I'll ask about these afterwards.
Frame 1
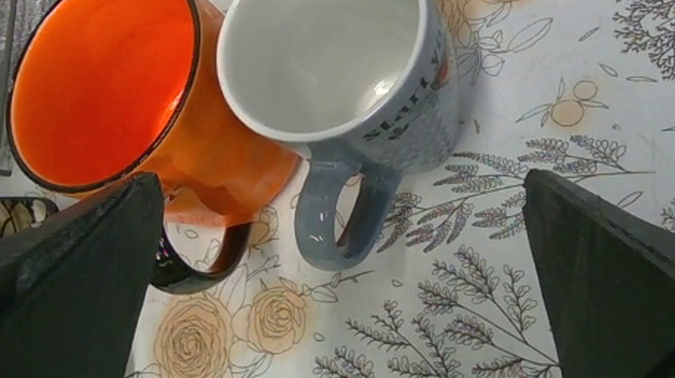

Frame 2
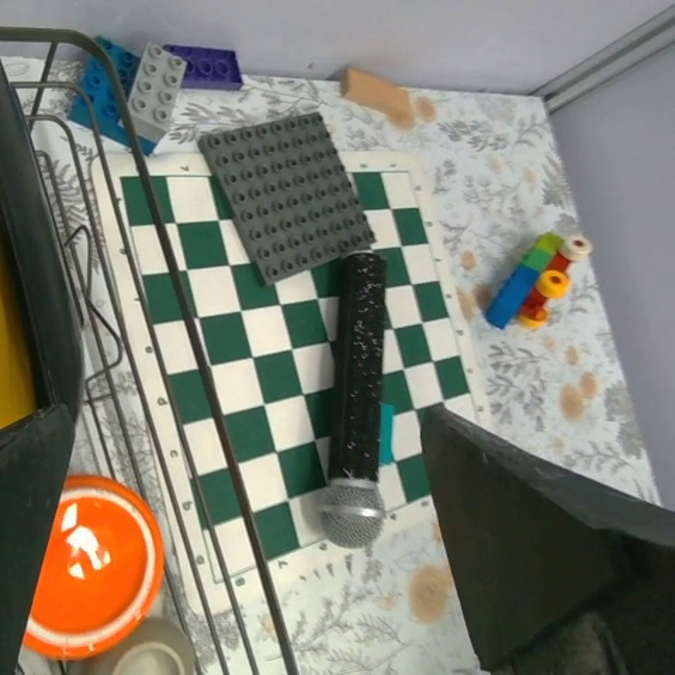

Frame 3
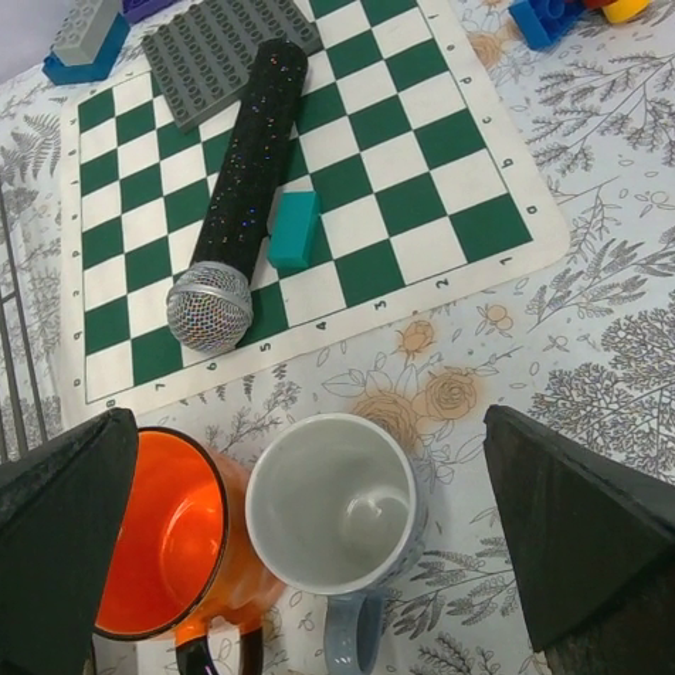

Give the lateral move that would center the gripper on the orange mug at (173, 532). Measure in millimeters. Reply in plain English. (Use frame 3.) Looks like 76 mm left.
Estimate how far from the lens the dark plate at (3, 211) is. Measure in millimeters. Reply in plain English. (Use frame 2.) Maybe 200 mm.
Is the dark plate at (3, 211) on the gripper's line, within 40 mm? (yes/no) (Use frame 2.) No.
